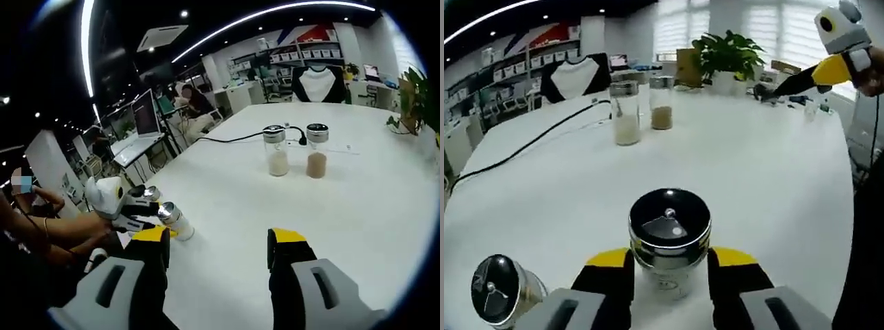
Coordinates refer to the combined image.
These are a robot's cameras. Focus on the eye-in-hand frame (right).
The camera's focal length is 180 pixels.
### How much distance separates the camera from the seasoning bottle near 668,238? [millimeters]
78 mm

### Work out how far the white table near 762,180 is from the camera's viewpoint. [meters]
0.251 m

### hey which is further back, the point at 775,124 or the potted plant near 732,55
the potted plant near 732,55

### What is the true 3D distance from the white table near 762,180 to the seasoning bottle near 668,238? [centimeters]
22.9 cm

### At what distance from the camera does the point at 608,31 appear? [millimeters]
3776 mm

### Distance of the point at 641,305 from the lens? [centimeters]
11.4 cm

